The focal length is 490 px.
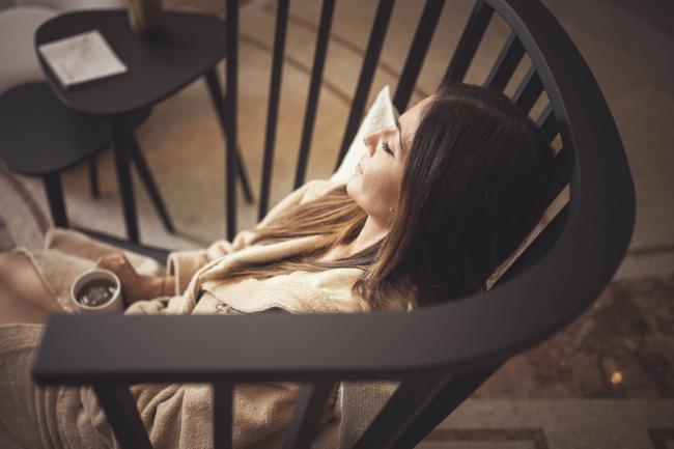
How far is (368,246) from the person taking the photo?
63 cm

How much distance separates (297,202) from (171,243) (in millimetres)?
691

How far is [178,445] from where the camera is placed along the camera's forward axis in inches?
23.0

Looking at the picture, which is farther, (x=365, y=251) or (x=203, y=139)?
(x=203, y=139)

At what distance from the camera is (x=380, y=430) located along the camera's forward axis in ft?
1.34

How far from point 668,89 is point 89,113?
183 cm

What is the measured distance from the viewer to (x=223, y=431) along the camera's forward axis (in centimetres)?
34

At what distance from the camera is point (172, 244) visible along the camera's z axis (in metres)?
1.38

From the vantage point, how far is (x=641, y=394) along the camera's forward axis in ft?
3.39

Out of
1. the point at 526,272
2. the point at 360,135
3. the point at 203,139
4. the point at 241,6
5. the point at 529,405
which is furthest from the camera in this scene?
the point at 241,6

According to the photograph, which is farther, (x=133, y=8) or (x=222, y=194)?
(x=222, y=194)

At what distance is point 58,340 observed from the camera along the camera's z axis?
0.25m

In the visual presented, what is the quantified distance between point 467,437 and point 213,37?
1.06 meters

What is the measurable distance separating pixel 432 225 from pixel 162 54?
88 centimetres

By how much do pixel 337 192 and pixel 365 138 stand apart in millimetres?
169

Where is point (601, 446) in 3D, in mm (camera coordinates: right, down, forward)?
(521, 436, 961)

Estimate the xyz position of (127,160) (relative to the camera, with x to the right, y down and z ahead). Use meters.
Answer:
(-0.45, -0.14, 1.05)

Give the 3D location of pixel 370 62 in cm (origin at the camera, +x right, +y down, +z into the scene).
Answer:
(5, -23, 70)

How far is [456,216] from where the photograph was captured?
50cm

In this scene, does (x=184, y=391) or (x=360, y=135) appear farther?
(x=360, y=135)

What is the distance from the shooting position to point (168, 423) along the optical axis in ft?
1.90

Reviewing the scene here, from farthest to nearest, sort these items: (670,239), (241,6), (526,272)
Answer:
1. (241,6)
2. (670,239)
3. (526,272)

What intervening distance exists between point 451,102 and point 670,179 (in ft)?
4.17
